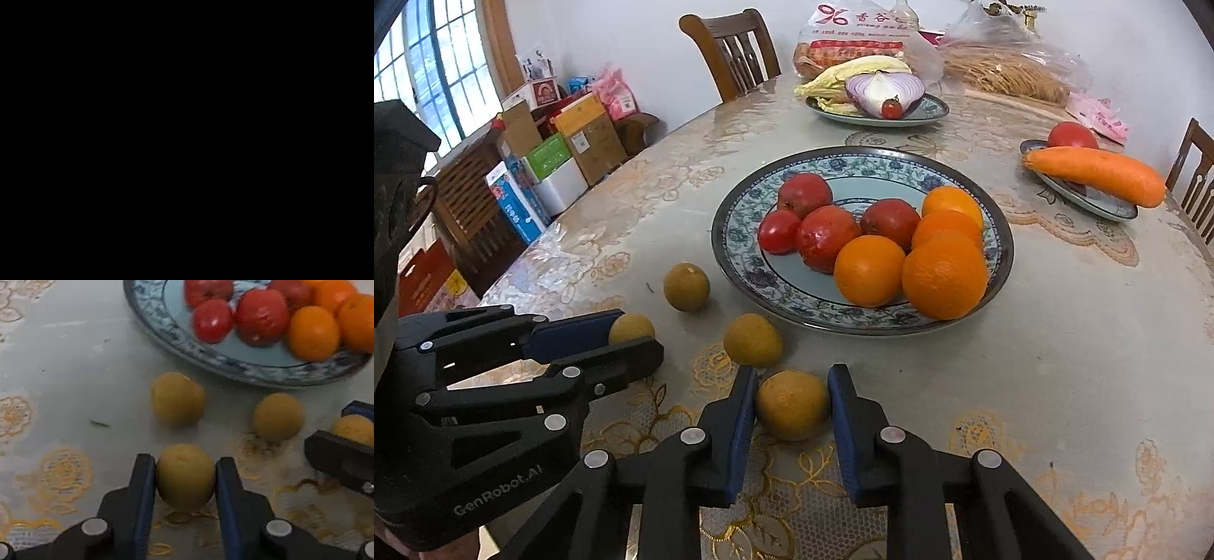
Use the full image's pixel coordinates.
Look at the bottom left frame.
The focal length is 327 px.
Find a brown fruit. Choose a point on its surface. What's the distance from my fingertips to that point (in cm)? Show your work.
Where the fingertips would meet: pixel (180, 466), depth: about 13.1 cm
Brown fruit: pixel (185, 482), depth: about 10.6 cm
Ahead = object depth - fingertip depth = 10.6 - 13.1 = -2.5 cm
Right of the fingertips: about 0.2 cm
Down from the fingertips: about -0.1 cm
Straight-line distance = sqrt(ahead^2 + right^2 + down^2) = sqrt((-2.5)^2 + 0.2^2 + (-0.1)^2) = 2.5 cm
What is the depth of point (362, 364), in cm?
16.6
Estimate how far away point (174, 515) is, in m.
0.127
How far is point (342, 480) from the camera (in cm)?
11.5
